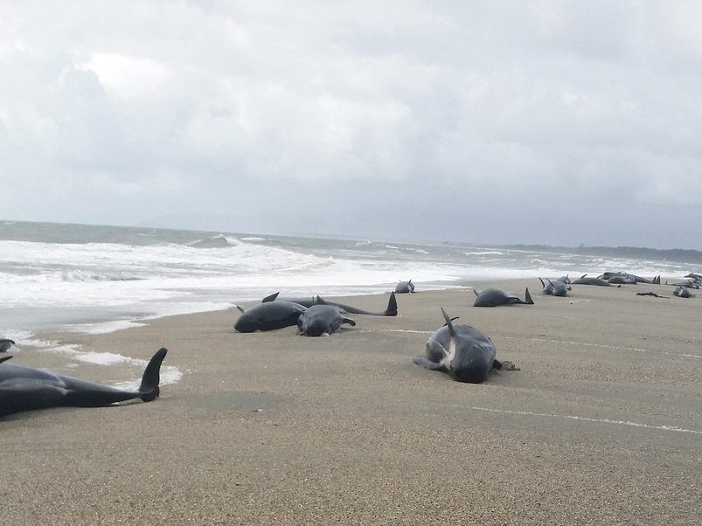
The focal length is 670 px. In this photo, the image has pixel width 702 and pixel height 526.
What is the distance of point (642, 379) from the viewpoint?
20.4ft

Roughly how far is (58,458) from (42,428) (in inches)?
32.3

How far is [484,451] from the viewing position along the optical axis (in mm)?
3654

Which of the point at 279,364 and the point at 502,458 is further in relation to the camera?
the point at 279,364

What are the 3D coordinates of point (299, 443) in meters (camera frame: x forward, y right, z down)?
(3.65, -0.28, 0.98)

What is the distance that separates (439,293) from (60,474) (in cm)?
1476

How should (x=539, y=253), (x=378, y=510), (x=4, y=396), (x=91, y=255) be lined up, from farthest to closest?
(x=539, y=253), (x=91, y=255), (x=4, y=396), (x=378, y=510)

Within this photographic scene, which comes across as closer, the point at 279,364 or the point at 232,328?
the point at 279,364

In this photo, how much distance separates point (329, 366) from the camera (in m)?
6.43

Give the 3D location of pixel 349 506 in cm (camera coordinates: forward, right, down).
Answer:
(273, -1, 99)

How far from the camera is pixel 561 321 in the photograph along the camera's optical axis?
10487mm

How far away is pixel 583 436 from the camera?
4.08 metres

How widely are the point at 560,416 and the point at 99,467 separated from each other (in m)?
3.01

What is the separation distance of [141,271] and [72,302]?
959cm

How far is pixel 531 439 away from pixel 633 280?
2245cm

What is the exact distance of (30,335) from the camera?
332 inches

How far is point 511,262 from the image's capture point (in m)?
47.6

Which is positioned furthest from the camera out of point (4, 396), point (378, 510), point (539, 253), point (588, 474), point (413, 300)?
point (539, 253)

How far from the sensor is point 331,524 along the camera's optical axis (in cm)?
255

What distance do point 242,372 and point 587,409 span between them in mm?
2911

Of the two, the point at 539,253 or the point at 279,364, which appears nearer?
the point at 279,364

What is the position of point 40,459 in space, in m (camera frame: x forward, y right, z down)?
(3.32, -1.57, 0.99)

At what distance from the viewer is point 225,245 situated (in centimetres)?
4910
